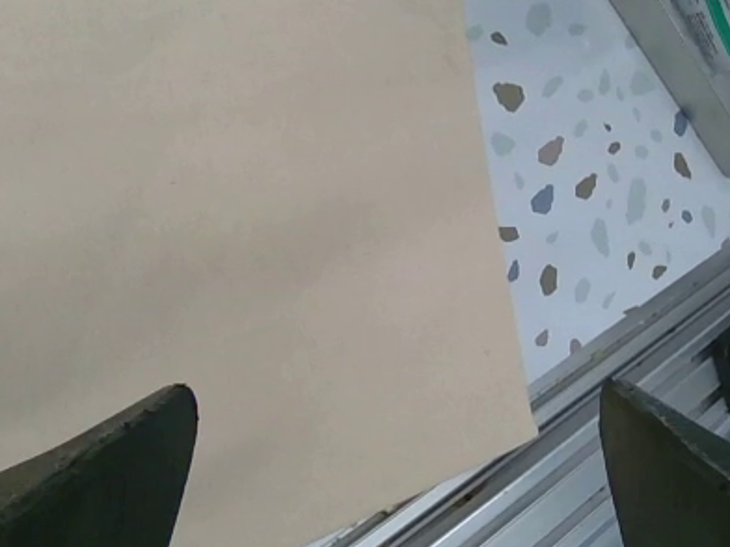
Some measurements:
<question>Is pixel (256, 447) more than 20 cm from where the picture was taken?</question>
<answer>Yep</answer>
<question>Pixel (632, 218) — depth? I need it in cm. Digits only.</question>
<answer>41</answer>
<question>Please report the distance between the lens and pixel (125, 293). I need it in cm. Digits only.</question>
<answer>28</answer>
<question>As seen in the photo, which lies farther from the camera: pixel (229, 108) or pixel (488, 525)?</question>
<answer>pixel (488, 525)</answer>
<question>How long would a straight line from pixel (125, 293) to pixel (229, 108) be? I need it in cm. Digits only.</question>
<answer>8</answer>
